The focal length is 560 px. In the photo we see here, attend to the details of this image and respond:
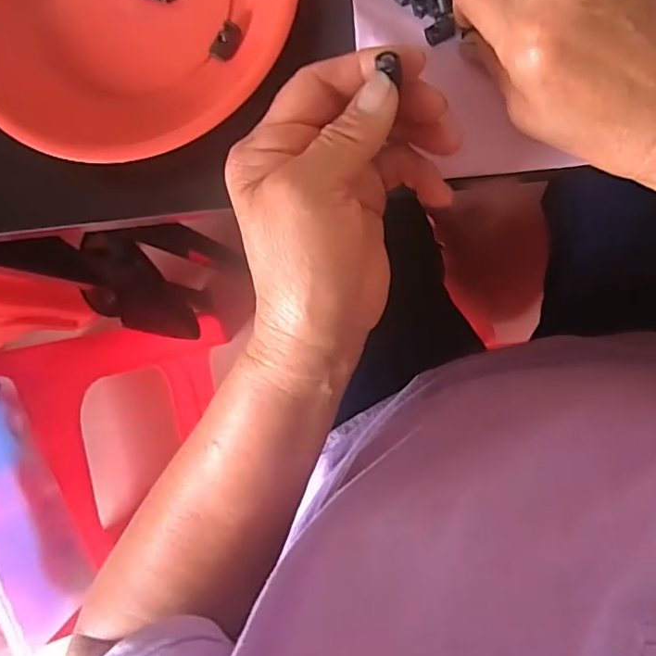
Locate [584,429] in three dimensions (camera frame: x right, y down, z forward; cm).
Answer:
(12.5, 4.7, 26.4)

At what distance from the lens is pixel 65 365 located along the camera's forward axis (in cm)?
73.0

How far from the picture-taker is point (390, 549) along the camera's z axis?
8.99 inches

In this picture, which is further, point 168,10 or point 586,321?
point 586,321

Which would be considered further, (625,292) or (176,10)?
(625,292)

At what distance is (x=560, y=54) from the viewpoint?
0.667 ft

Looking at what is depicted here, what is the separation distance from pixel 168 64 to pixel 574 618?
1.056ft

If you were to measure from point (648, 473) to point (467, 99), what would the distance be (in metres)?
0.201

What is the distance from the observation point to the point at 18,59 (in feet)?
1.038

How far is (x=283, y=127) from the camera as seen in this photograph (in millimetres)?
231

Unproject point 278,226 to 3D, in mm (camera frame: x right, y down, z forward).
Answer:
(-18, -41, 220)

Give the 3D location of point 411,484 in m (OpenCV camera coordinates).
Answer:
(0.040, 0.069, 0.257)

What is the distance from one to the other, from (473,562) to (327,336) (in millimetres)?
102

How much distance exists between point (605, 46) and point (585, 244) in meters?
0.360

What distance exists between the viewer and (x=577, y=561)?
0.199 metres

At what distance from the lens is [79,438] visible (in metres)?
0.707

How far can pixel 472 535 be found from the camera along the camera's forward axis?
0.219m

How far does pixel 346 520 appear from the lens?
10.06 inches

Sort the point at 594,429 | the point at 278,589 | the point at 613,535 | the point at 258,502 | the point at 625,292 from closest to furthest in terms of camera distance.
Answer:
the point at 613,535 < the point at 278,589 < the point at 594,429 < the point at 258,502 < the point at 625,292

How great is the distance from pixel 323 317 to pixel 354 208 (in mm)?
46

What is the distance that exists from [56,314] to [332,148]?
102.5 centimetres

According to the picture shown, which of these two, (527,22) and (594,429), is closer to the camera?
(527,22)

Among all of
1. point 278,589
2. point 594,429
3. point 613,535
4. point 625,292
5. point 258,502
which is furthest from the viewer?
point 625,292
